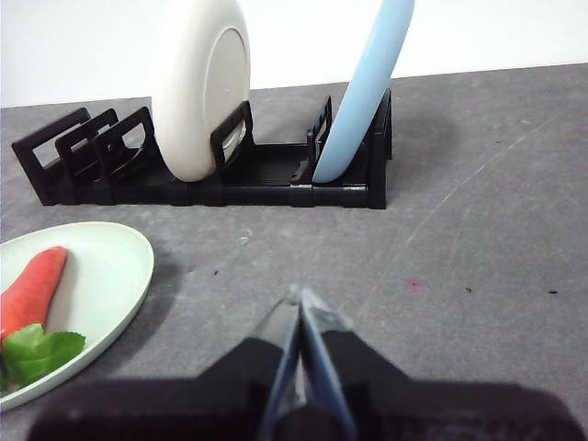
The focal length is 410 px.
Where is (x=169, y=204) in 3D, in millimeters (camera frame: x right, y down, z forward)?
(-145, -16, 455)

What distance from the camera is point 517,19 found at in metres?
0.679

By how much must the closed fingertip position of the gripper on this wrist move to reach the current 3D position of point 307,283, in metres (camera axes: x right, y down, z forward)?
(0.005, 0.024, 0.185)

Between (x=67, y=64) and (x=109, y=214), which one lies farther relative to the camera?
(x=67, y=64)

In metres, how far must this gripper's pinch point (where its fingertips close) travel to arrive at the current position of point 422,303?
0.176

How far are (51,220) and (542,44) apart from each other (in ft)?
2.541

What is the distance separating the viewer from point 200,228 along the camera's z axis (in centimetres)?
40.5

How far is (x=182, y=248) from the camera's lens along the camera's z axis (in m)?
0.381

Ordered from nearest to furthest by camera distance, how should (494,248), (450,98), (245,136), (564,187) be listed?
(494,248) < (564,187) < (245,136) < (450,98)

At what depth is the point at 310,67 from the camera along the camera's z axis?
2.570 feet

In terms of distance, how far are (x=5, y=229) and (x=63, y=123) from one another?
0.145m

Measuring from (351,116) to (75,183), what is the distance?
335 millimetres

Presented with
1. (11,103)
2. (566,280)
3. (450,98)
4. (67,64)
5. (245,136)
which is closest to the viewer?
(566,280)

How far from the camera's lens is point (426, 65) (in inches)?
29.29

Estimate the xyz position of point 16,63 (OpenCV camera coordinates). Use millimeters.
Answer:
(-605, -331, 880)

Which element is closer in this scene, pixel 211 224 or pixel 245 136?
pixel 211 224

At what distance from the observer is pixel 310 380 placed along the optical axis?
4.17 inches

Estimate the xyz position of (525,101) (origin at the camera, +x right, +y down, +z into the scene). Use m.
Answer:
(0.305, -0.160, 0.568)

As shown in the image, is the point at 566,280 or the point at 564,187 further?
the point at 564,187

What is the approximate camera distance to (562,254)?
1.002ft

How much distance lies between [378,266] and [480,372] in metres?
0.109

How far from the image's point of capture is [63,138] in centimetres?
46.2

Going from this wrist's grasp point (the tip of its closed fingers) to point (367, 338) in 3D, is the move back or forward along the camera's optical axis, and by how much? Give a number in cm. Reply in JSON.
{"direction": "forward", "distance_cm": 13.3}

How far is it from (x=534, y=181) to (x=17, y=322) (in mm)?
433

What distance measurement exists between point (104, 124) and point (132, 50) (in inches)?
15.67

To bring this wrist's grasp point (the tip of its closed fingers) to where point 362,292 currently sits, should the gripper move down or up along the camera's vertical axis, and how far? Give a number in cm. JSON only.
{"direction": "down", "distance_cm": 2.8}

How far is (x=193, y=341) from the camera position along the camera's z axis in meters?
0.287
